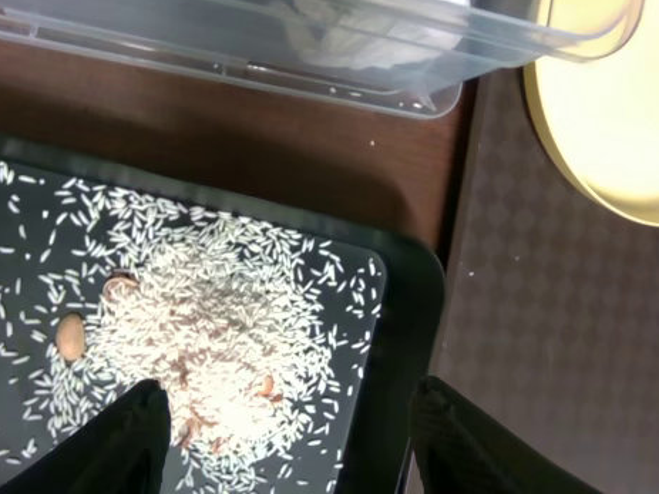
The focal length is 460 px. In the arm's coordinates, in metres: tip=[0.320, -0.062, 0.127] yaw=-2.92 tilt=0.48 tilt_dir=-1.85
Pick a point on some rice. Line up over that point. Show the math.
Rice: at (212, 321)
Spot straight below the gripper: (216, 299)
Gap right in the picture ≈ -0.001 m
Gap up in the picture ≈ -0.010 m
Picture right, in the arm's axes = (cos(yaw), sin(yaw)) = (cos(-2.92), sin(-2.92)) = (-0.976, -0.220)
Picture up, in the arm's axes = (-sin(yaw), cos(yaw)) = (0.220, -0.976)
Move = gap right × picture right + gap up × picture up = -0.001 × (-0.976, -0.220) + (-0.010) × (0.220, -0.976) = (-0.001, 0.010) m
New position = tip + move = (0.320, -0.062) + (-0.001, 0.010) = (0.319, -0.052) m
Distance to move = √((-0.001)² + 0.010²) = 0.010 m
Already lined up (within 0.02 m)? 0.010 < 0.02, so yes
